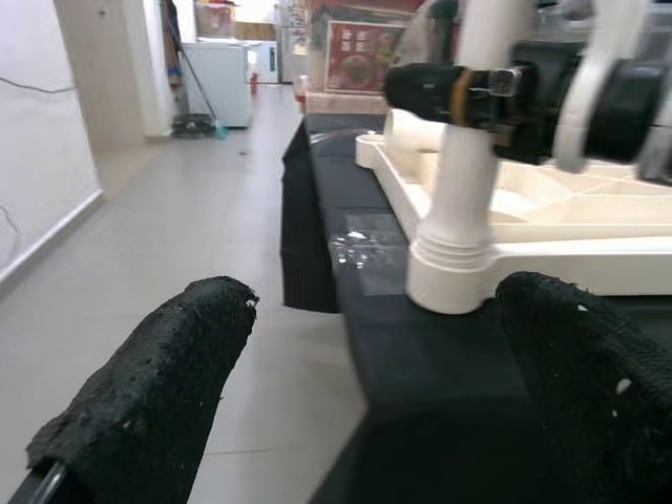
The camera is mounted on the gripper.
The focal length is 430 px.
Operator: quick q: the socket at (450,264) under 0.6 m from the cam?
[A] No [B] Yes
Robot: [B] Yes
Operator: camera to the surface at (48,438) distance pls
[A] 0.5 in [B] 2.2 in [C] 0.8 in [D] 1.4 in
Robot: [B] 2.2 in
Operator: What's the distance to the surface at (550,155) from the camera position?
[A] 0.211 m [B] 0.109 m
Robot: [A] 0.211 m
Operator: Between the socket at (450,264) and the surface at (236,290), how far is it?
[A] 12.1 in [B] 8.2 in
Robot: [B] 8.2 in
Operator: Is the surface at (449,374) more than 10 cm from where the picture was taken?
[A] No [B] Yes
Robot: [B] Yes
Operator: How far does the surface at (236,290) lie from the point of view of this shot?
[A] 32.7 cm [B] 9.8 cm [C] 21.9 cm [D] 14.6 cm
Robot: [B] 9.8 cm
